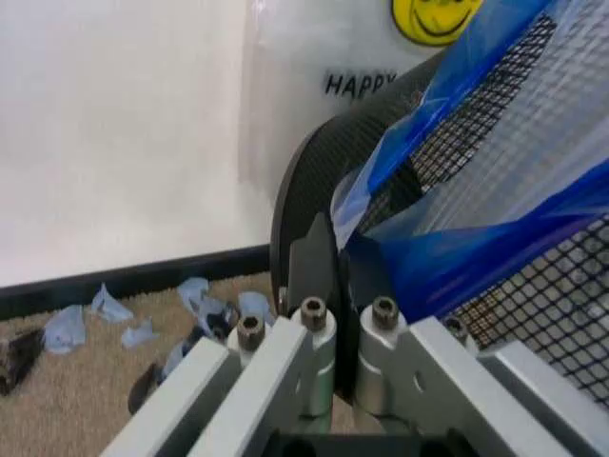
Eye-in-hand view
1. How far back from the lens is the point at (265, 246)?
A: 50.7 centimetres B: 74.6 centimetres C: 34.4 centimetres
A
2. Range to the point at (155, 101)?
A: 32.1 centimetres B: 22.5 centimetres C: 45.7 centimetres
A
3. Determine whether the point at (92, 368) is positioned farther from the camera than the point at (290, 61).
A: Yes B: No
A
